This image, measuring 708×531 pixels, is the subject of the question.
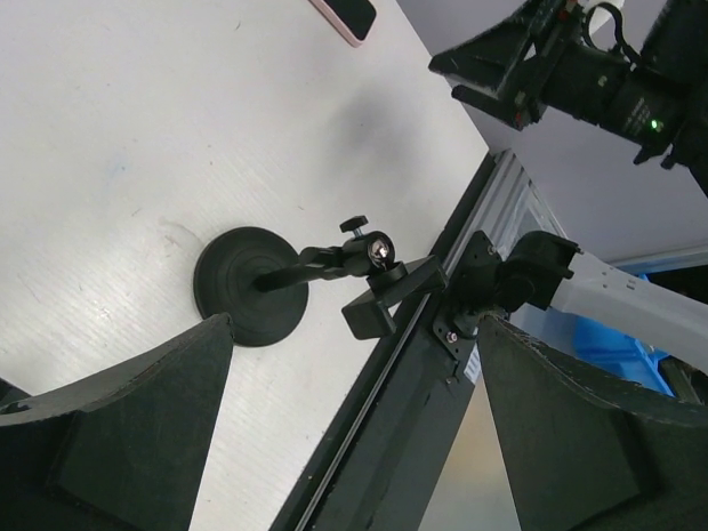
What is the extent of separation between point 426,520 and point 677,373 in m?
3.577

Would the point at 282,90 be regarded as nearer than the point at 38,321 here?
No

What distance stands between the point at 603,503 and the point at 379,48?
2.054 feet

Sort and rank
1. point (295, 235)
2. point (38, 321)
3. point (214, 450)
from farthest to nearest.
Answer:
1. point (295, 235)
2. point (214, 450)
3. point (38, 321)

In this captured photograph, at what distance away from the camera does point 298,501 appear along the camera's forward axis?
413mm

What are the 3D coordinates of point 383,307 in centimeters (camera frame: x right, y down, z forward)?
(1.7, 2.5, 26.8)

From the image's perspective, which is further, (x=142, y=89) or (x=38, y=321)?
(x=142, y=89)

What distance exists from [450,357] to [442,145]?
307mm

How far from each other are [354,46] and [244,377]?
0.427 metres

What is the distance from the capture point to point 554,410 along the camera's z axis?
0.090 meters

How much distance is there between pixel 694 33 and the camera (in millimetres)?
323

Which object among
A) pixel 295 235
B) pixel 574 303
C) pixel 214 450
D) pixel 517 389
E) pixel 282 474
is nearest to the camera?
pixel 517 389

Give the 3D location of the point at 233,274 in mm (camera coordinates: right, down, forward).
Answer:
(-106, 8, 395)

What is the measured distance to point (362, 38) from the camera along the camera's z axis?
0.569 meters

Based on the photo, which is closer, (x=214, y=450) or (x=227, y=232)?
(x=214, y=450)

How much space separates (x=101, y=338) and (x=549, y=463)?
0.334 meters

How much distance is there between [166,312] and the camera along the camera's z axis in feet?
1.207

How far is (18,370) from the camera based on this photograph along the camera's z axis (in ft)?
0.983

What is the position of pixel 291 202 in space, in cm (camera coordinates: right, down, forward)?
(-6.5, -6.5, 46.8)

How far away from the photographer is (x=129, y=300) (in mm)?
352

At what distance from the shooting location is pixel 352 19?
0.563 m

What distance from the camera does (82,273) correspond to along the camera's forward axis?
0.334 meters

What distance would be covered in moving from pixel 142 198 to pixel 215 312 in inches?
4.41
